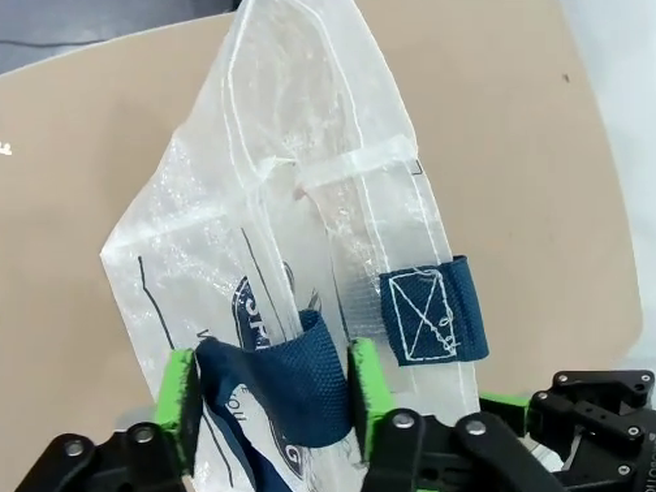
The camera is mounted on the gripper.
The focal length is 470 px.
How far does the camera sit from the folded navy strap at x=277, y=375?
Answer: Depth: 5 inches.
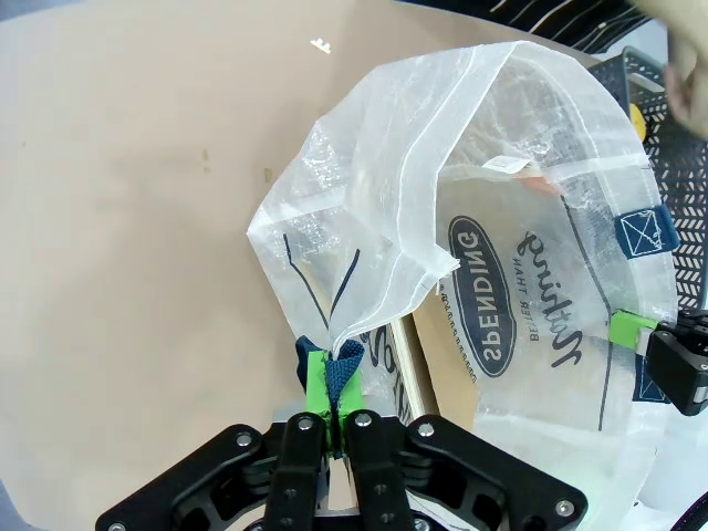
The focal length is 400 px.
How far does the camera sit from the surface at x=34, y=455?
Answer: Depth: 12 inches.
